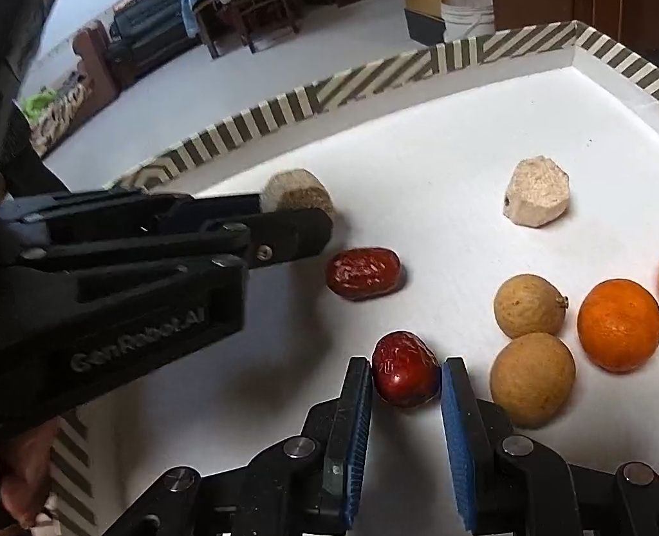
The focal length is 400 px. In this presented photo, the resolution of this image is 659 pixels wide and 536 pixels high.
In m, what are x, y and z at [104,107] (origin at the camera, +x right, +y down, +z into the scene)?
(-2.455, -1.655, 3.481)

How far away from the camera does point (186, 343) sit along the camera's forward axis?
0.279ft

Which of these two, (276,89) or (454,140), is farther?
(276,89)

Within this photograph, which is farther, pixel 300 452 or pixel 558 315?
pixel 558 315

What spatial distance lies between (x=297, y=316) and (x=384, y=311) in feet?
0.12

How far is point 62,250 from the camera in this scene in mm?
82

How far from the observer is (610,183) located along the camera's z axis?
5.92 inches

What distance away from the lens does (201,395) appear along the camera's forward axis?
0.15 m

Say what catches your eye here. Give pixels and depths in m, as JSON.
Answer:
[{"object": "chunk", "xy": [299, 192], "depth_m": 0.150}]

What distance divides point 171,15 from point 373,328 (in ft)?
14.97

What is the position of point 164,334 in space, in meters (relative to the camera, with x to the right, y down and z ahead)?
(-0.036, 0.014, 0.079)

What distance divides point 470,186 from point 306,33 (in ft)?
10.26

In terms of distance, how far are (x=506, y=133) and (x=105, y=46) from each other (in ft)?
15.27

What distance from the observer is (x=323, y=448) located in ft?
0.27

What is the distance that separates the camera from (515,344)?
0.11 metres

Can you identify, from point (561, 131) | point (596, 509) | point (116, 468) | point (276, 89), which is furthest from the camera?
point (276, 89)

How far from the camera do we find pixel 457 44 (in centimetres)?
18.7

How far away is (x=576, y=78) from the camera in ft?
0.65
